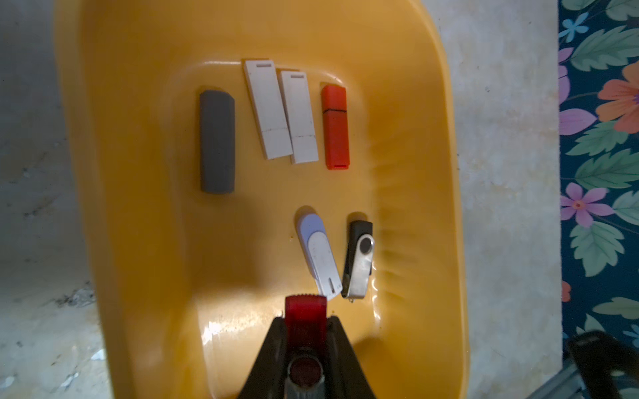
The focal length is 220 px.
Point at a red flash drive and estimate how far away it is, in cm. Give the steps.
Location: (305, 306)
Endpoints: (284, 322), (326, 323)
Apparent span = √((326 − 284)² + (323 − 322)²) = 42 px
Real span ≈ 1.5 cm
Distance from the camera = focal length × real span ÷ apparent span = 220 × 1.5 ÷ 42 = 7.9 cm
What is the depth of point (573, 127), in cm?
35.0
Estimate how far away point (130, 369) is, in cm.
7.4
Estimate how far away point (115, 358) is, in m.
0.072
